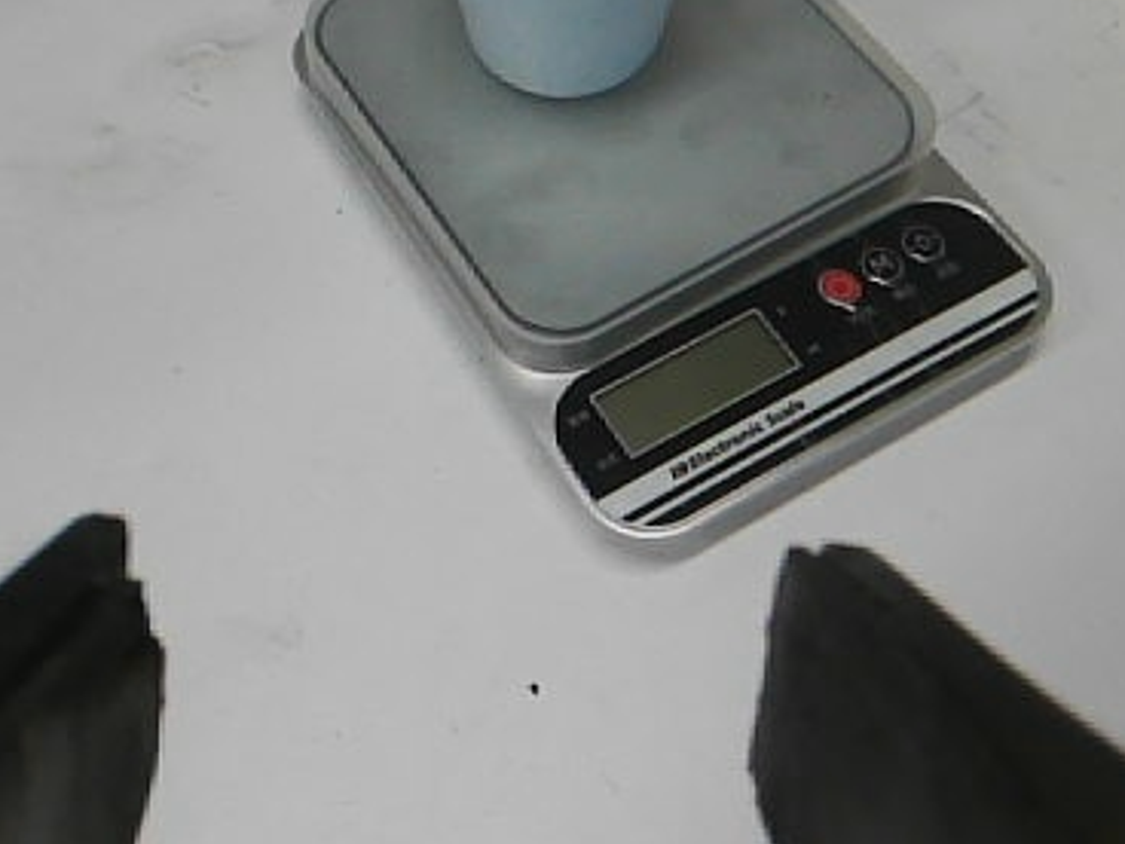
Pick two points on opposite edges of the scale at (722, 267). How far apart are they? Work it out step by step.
Actual span ≈ 14.3 cm
Opposite edges: (464, 311), (872, 46)
Apparent span = √((872 - 464)² + (311 - 46)²) = 487 px
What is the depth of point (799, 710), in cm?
11.3
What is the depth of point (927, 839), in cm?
9.2
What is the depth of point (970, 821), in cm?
8.7
